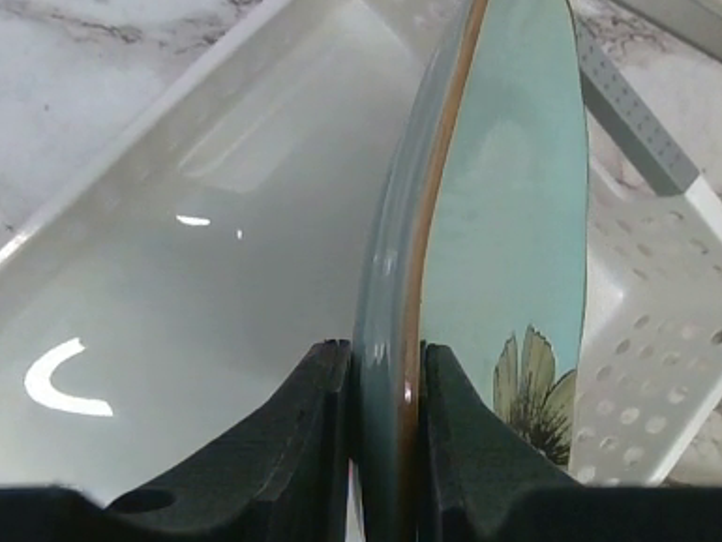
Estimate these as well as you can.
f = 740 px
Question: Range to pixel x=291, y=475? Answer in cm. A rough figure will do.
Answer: Roughly 8 cm

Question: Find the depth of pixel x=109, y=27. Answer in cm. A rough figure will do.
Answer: Roughly 28 cm

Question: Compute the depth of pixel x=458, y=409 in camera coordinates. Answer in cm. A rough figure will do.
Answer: Roughly 10 cm

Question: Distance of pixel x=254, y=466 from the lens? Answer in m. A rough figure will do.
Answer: Roughly 0.09 m

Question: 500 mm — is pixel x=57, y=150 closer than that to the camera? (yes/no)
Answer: Yes

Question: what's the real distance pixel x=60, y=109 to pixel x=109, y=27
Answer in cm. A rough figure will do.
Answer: Roughly 4 cm

